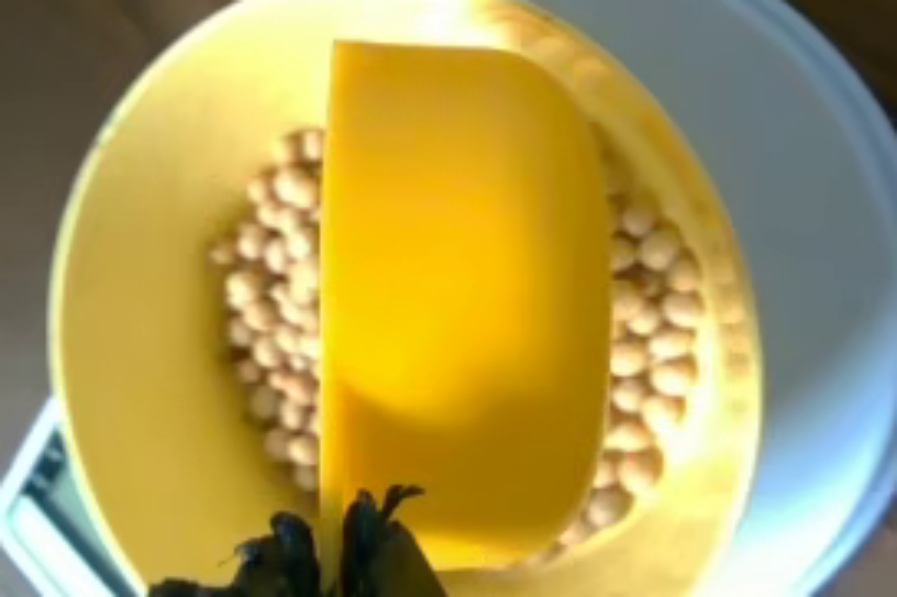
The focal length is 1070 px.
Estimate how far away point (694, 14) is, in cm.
18.4
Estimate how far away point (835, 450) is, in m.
0.176
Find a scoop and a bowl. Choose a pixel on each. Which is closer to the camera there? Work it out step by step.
Scoop: at (466, 225), depth ≈ 11.8 cm
Bowl: at (183, 486), depth ≈ 20.0 cm
Comparison: 11.8 < 20.0
Answer: scoop
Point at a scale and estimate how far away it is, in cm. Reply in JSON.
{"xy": [760, 94], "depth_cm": 17.8}
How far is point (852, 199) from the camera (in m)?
0.173
